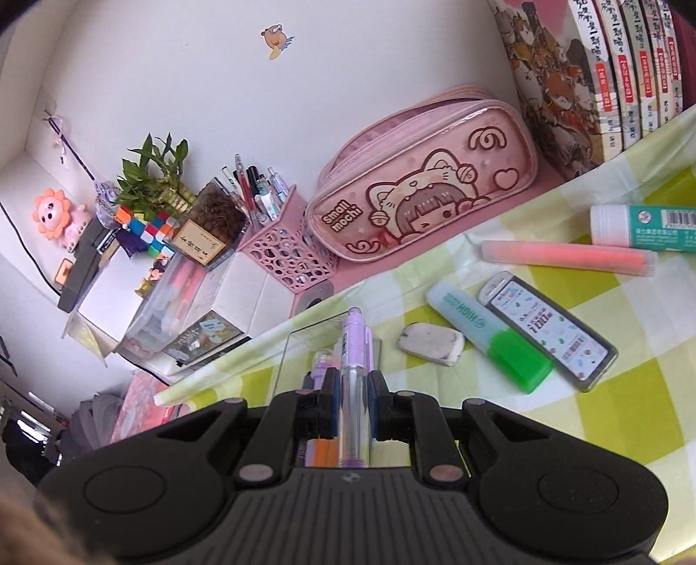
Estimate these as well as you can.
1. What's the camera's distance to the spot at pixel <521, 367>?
168 millimeters.
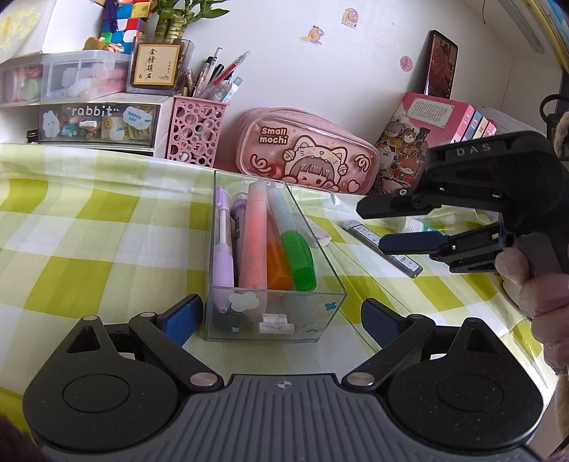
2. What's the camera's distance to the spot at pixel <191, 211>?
255 millimeters.
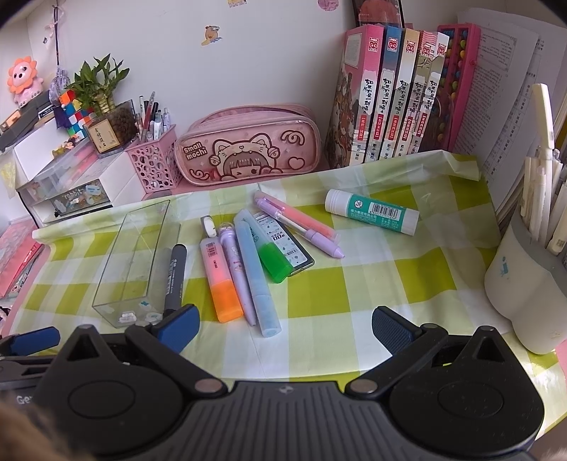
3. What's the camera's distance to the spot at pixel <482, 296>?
206 millimeters.
